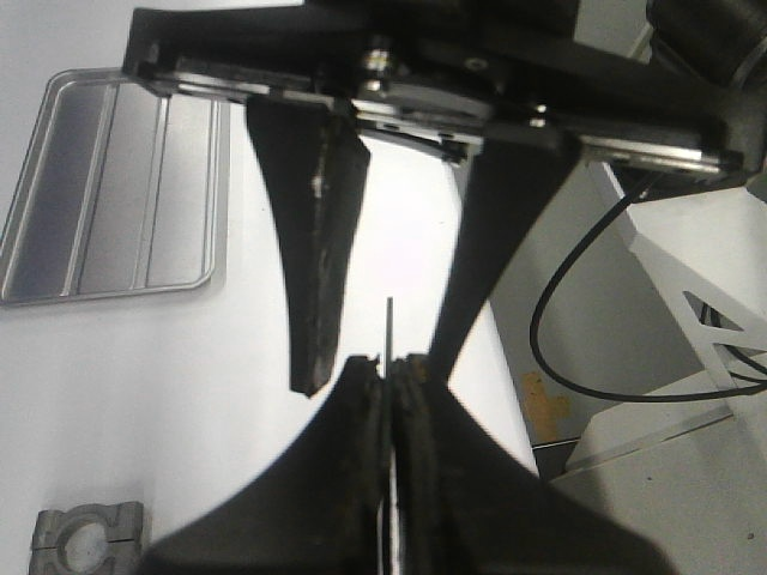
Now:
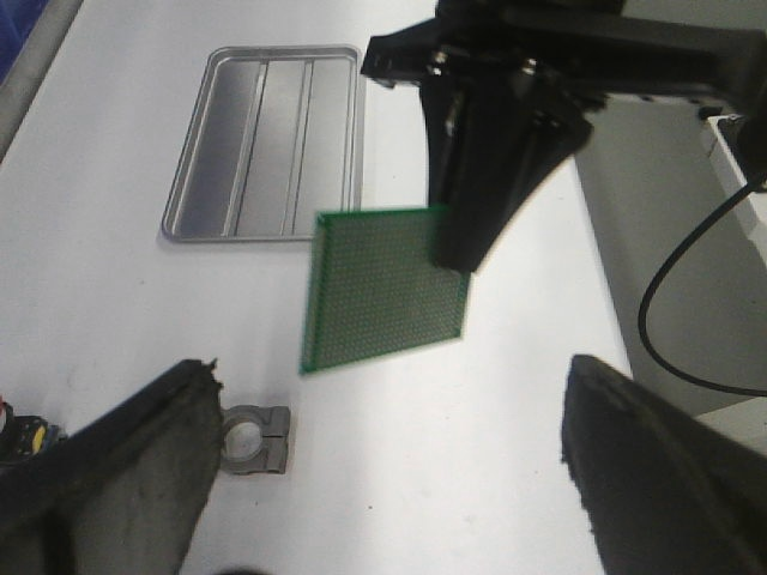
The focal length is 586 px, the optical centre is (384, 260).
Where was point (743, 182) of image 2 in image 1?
[621, 194]
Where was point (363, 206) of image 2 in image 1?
[229, 245]
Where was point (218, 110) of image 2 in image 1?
[59, 144]
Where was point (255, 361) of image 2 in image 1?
[102, 445]
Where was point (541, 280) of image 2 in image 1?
[423, 319]
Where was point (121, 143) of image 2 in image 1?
out of view
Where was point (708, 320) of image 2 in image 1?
[614, 306]
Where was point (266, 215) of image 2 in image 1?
[115, 266]
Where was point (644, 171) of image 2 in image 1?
hidden
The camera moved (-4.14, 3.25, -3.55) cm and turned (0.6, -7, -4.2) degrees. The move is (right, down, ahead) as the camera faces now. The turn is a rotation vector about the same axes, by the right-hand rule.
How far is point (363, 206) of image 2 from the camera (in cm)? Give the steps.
Match in image 1: (229, 245)
Lens distortion: small
Corrected for the turn = (229, 245) rotated by (-0.6, 7, 4.2) degrees = (305, 243)
Shift in x = 305 − 363 = -58 px
Pixels from centre = 305 − 384 = -79 px
Depth = (focal length × move right − pixels from centre × move ahead) / shift = (586 × (-4.14) − (-79) × (-3.55)) / (-58) = (-2426.04 − 280.45) / (-58) = -2706.49 / (-58) = 46.7 cm
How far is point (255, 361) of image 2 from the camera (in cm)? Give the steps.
Match in image 1: (102, 445)
Lens distortion: small
Corrected for the turn = (102, 445) rotated by (-0.6, 7, 4.2) degrees = (173, 425)
Shift in x = 173 − 255 = -82 px
Pixels from centre = 173 − 384 = -211 px
Depth = (focal length × move right − pixels from centre × move ahead) / shift = (586 × (-4.14) − (-211) × (-3.55)) / (-82) = (-2426.04 − 749.05) / (-82) = -3175.09 / (-82) = 38.7 cm
